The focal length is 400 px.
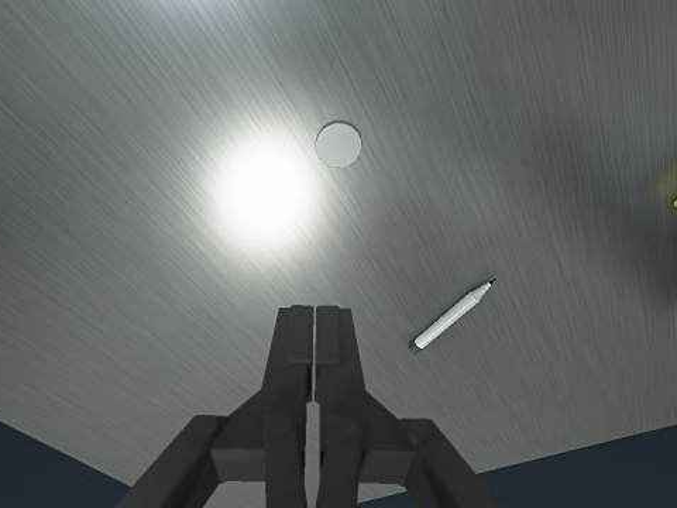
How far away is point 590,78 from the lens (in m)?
0.209

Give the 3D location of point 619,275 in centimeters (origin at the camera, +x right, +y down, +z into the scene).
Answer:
(19.7, 1.5, 29.4)

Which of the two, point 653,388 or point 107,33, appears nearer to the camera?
point 107,33

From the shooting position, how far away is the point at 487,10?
0.187m

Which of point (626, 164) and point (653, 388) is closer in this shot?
point (626, 164)

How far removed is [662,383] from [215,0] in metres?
0.462

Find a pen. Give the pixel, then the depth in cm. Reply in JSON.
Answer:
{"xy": [449, 318], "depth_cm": 30.0}

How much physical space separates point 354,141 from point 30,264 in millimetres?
230

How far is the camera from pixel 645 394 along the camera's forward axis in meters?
0.388

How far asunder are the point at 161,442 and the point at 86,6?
38.9 centimetres

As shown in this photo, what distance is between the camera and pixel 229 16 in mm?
180

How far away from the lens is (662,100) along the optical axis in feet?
0.717

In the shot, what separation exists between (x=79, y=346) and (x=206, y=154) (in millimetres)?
207

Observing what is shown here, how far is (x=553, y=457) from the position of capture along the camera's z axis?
7.238 ft

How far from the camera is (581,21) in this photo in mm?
193

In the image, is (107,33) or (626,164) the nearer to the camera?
(107,33)

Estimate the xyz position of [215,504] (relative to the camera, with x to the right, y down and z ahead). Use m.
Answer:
(-0.159, 0.318, 0.500)

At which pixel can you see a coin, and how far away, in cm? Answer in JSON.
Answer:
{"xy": [337, 144], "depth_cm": 21.9}

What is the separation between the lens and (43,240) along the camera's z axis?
0.810 ft
